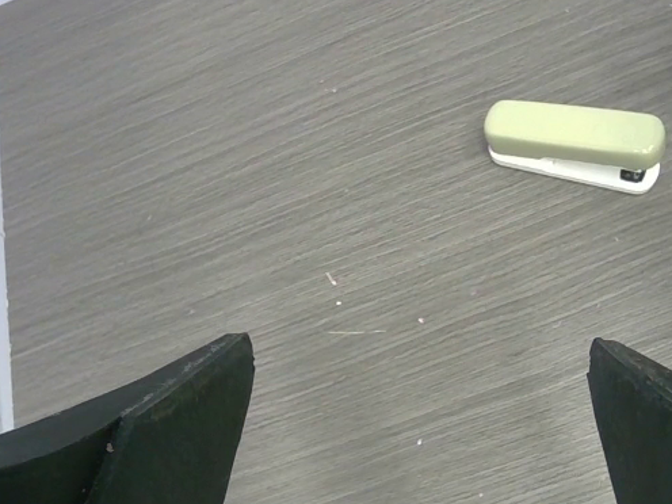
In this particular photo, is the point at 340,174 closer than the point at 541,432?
No

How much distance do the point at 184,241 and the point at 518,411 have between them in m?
0.26

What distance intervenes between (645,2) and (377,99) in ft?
0.65

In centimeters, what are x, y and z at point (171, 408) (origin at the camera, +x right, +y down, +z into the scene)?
(-2.8, 2.7, 10.6)

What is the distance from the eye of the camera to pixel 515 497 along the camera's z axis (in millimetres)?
305

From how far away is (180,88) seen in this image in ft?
1.60

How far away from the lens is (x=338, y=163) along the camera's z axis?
0.42m

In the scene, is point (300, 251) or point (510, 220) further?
point (300, 251)

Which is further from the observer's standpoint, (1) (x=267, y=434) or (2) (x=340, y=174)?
(2) (x=340, y=174)

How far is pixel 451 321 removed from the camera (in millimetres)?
351

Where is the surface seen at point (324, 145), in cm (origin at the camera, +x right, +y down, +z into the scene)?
(-0.6, -7.5, 42.5)

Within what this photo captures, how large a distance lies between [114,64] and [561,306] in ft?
1.35

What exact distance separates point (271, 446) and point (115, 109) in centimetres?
30.3

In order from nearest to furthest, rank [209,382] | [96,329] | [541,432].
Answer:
[209,382] < [541,432] < [96,329]

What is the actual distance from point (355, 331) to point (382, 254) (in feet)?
0.17

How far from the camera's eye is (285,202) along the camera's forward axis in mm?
420

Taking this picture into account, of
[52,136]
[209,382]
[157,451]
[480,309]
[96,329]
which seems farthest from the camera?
[52,136]

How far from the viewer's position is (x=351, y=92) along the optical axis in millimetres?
433

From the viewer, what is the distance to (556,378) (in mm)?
318

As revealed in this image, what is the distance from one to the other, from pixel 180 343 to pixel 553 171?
26.9 centimetres

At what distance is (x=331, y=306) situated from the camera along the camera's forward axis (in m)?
0.38

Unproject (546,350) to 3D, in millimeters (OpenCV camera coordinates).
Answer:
(123, 57, 325)

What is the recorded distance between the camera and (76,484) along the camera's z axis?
0.08 meters
